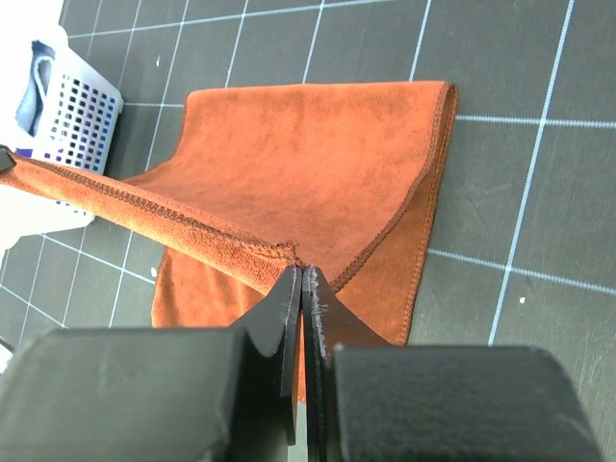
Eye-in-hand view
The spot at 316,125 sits 0.357m from the camera.
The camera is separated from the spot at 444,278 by 0.288m.
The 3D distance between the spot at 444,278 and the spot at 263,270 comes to 0.177m.
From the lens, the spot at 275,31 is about 0.400m away.
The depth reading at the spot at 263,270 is 0.162m.
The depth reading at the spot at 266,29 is 0.408m.
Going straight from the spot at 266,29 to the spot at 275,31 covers 0.015m.
